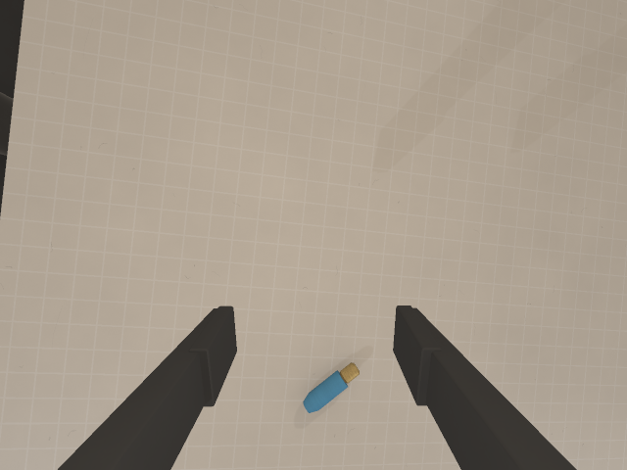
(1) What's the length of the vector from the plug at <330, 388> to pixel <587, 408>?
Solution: Approx. 0.254 metres
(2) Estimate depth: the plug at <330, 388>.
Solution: Approx. 0.204 metres
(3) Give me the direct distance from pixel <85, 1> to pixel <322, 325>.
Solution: Approx. 0.293 metres
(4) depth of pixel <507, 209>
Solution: Approx. 0.241 metres
